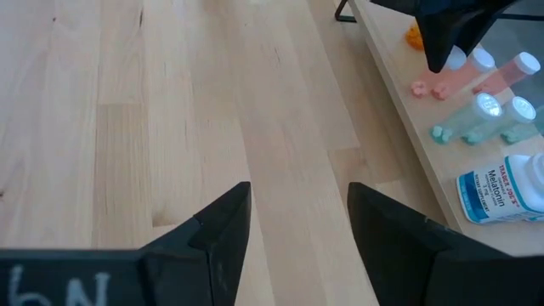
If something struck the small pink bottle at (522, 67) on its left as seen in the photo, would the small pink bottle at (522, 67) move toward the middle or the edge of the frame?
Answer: the edge
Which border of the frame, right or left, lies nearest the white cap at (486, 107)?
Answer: right
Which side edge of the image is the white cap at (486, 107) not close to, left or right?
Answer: left
